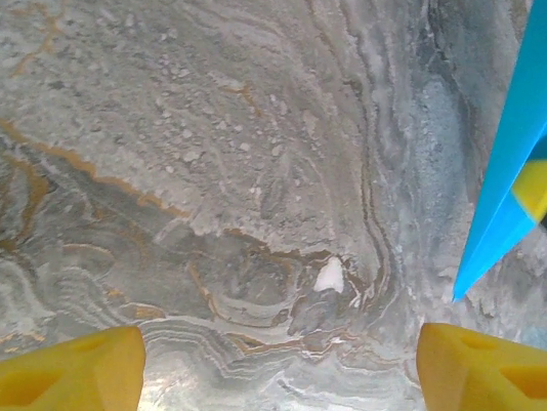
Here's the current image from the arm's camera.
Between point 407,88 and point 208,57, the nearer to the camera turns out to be point 208,57.
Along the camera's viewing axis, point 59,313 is 12.0 cm out.
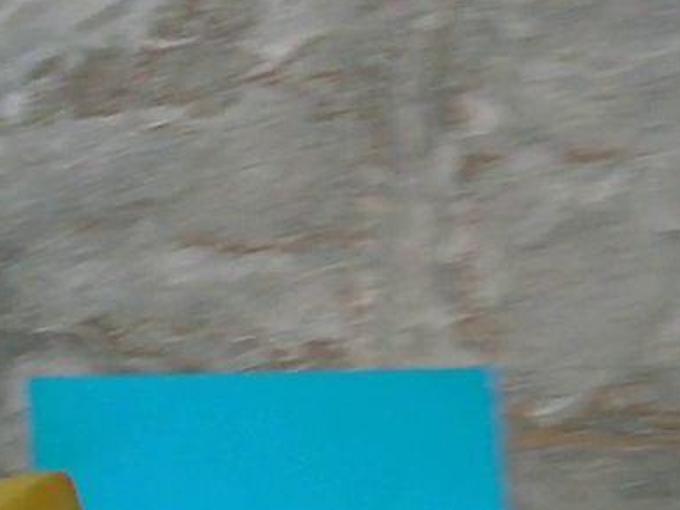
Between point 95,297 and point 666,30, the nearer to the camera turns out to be point 666,30.
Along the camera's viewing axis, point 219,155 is 23.3 cm out.
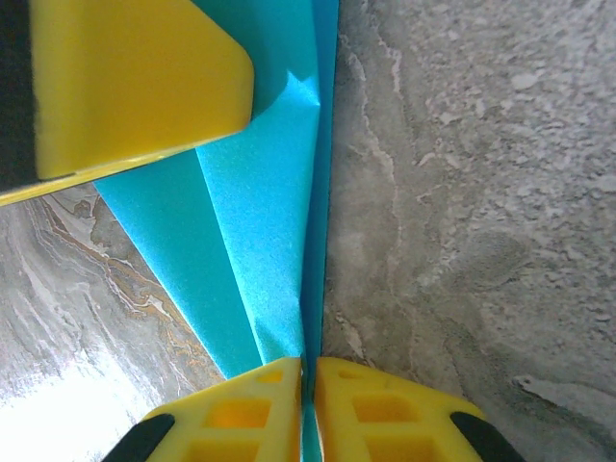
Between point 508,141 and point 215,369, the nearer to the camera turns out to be point 508,141.
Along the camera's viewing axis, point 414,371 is 8.2 cm out.
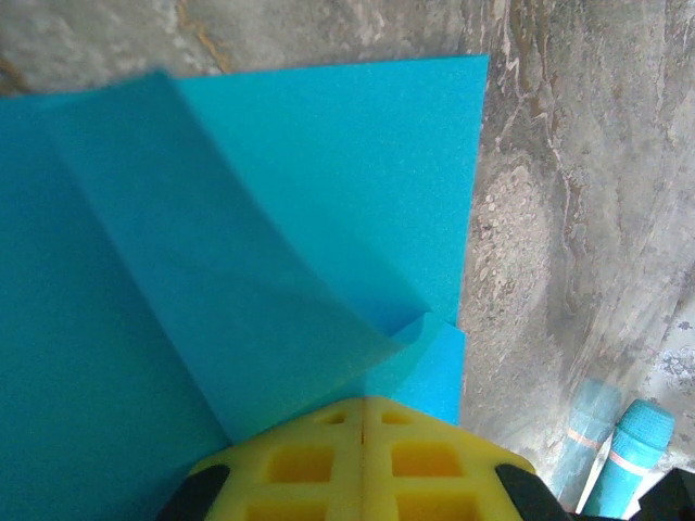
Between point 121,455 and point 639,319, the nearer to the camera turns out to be point 121,455.
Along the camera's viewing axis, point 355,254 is 7.9 cm out.
